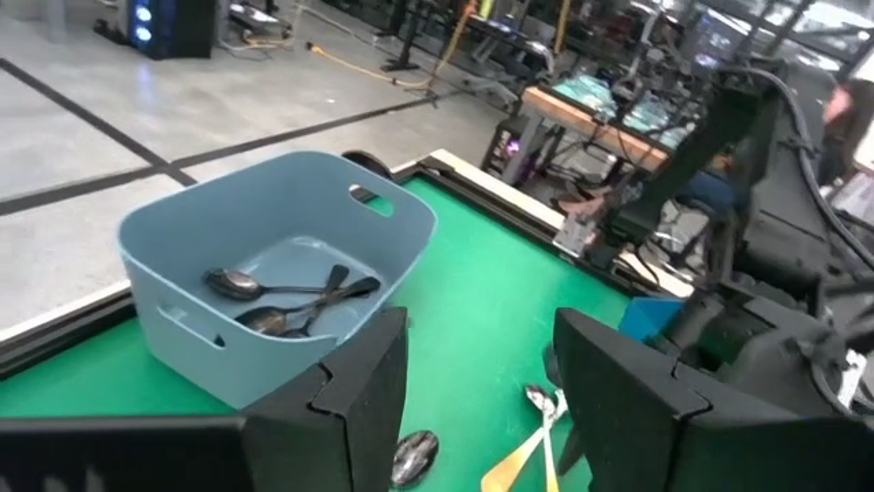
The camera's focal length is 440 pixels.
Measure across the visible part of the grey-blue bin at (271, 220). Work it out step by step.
Real size ≈ 28.8 cm
Opposite edges: (143, 331), (414, 196)
Size in the image = √((414 - 143)² + (331 - 196)²) = 303 px
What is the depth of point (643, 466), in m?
0.069
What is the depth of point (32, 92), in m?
2.015
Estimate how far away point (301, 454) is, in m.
0.046
